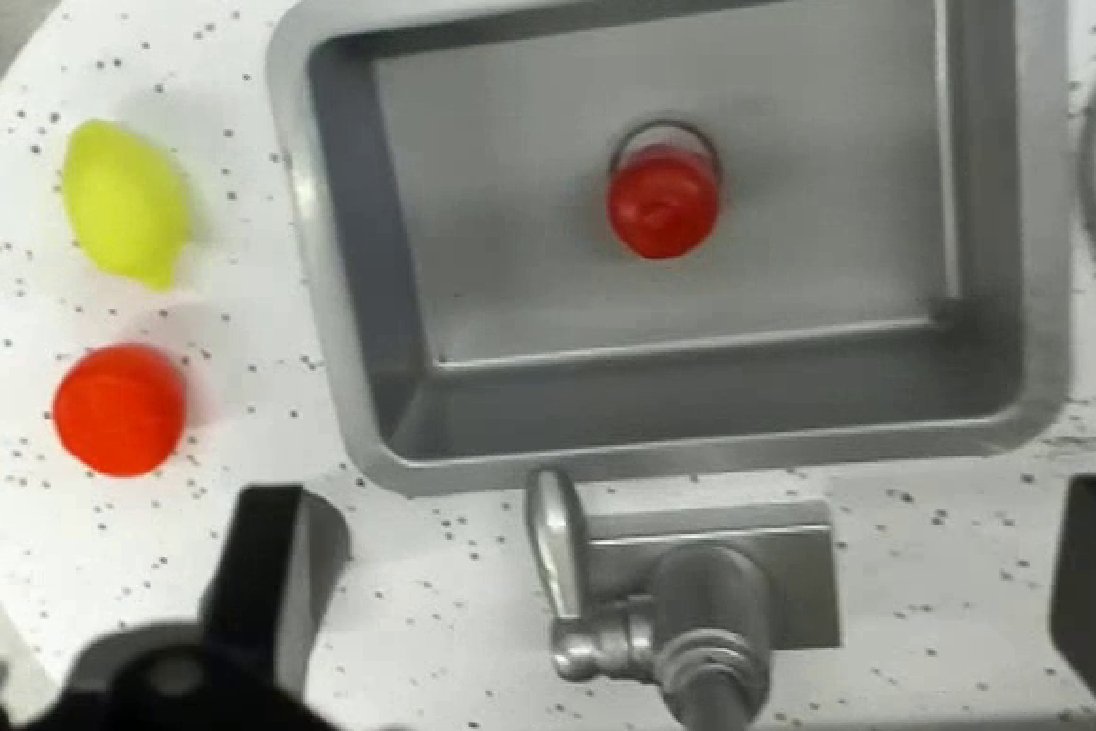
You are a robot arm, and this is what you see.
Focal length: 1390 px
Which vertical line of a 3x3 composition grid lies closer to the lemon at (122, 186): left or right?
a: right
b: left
b
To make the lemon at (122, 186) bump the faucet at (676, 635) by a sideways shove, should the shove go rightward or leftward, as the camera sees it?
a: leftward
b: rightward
b
